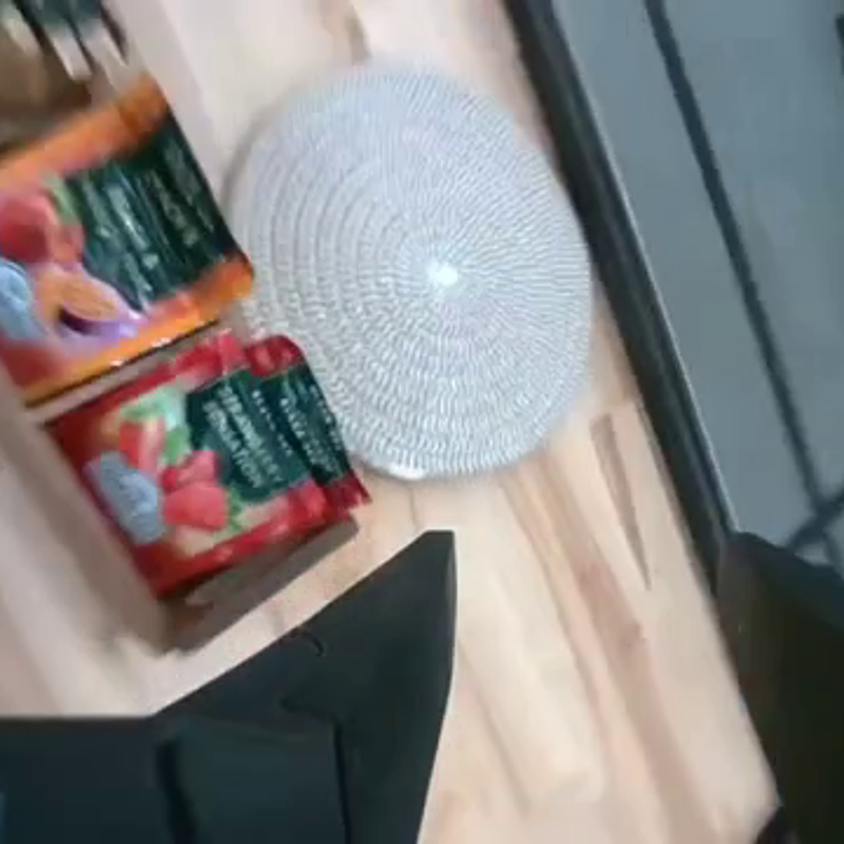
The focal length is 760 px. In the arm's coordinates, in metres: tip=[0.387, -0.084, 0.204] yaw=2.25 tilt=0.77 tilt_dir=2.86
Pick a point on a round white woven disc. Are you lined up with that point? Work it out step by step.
Round white woven disc: at (406, 230)
Spot straight below the gripper: (210, 507)
Error right in the image: about 0.098 m
Error up in the image: about 0.121 m
Image right, in the arm's axes = (cos(yaw), sin(yaw)) = (cos(2.25), sin(2.25)) = (-0.628, 0.778)
Image up, in the arm's axes = (-sin(yaw), cos(yaw)) = (-0.778, -0.628)
Move = error right * image right + error up * image up = 0.098 * (-0.628, 0.778) + 0.121 * (-0.778, -0.628) = (-0.156, 0.000) m
Target = tip + move = (0.387, -0.084) + (-0.156, 0.000) = (0.231, -0.084) m
Length of the move = sqrt((-0.156)^2 + 0.000^2) = 0.156 m
Lined up (within 0.02 m)? 0.156 >= 0.02, so no
